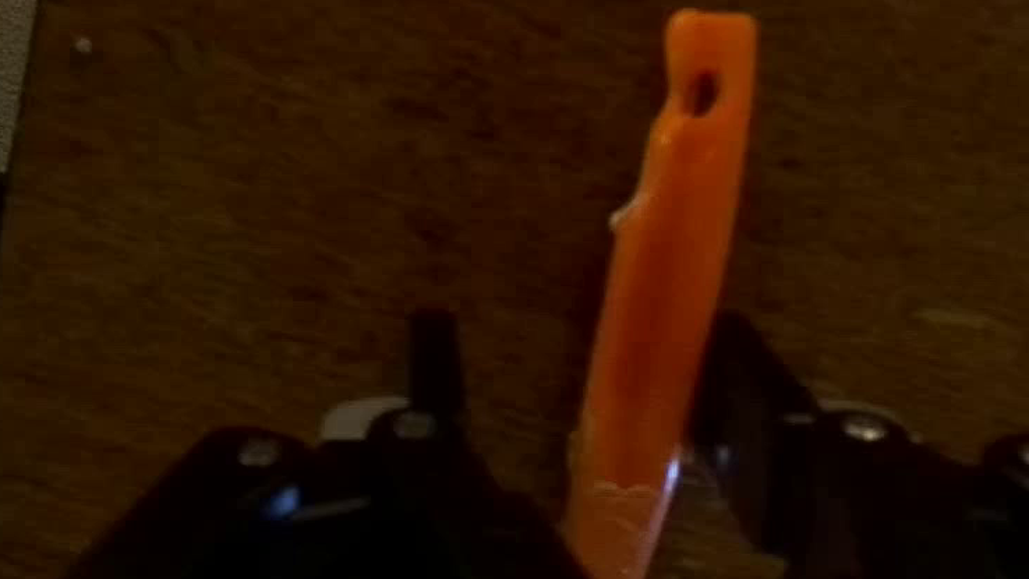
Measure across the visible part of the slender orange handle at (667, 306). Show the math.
True span ~ 1.7 cm
Edge pixels: (604, 295), (714, 315)
Span in the image = sqrt((714 - 604)**2 + (315 - 295)**2) = 112 px
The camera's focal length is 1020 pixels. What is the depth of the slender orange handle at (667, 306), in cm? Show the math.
Depth = focal length * true span / span in the image = 1020 * 1.7 / 112 = 15.5 cm
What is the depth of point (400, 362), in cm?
17.5
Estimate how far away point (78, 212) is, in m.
0.17
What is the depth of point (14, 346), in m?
0.17
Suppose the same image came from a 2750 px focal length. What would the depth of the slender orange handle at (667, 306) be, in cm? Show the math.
Depth = focal length * true span / span in the image = 2750 * 1.7 / 112 = 41.7 cm
